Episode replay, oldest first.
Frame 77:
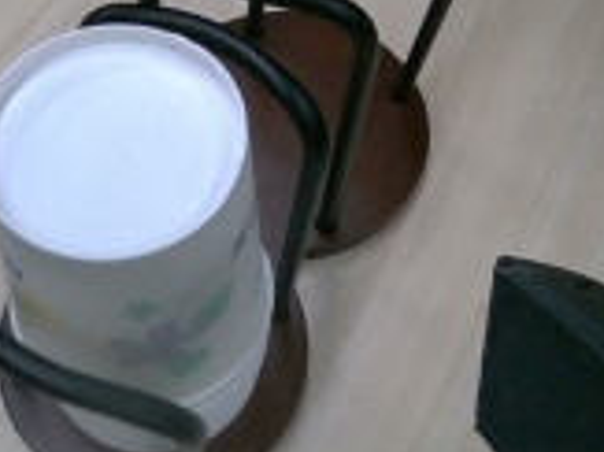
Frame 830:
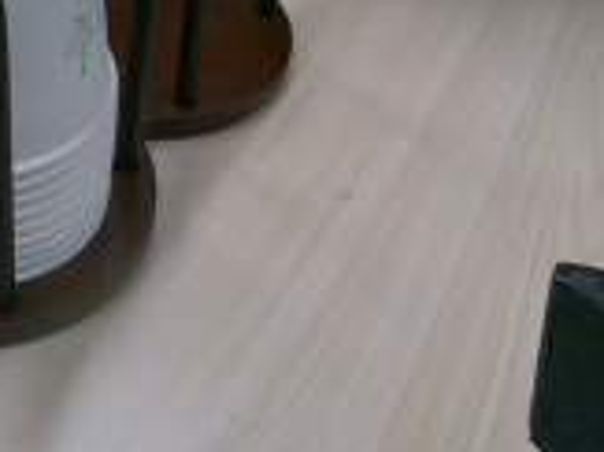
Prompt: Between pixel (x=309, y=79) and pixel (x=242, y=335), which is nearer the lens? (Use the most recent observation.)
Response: pixel (x=242, y=335)

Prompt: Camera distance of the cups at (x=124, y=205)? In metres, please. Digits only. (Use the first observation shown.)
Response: 0.157

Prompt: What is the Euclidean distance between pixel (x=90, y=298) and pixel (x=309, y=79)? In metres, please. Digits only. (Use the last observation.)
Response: 0.139

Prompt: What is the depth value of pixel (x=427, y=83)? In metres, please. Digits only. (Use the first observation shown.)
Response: 0.342

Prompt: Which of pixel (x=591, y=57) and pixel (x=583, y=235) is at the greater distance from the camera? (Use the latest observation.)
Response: pixel (x=591, y=57)

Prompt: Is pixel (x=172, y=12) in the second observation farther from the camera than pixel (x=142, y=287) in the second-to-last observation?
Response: Yes

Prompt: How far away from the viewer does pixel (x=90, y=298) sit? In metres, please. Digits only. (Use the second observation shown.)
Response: 0.220

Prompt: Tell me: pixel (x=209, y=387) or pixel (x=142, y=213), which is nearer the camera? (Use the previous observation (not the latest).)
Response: pixel (x=142, y=213)

